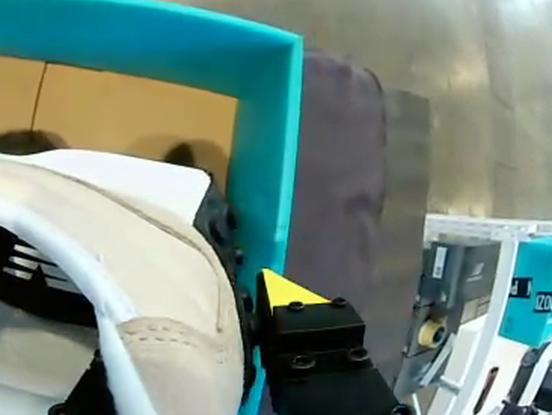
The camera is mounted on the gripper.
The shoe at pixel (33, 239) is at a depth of 62 mm.
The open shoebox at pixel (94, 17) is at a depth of 160 mm.
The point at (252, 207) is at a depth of 250 mm.
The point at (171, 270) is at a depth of 76 mm.
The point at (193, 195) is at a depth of 107 mm.
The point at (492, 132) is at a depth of 1891 mm.
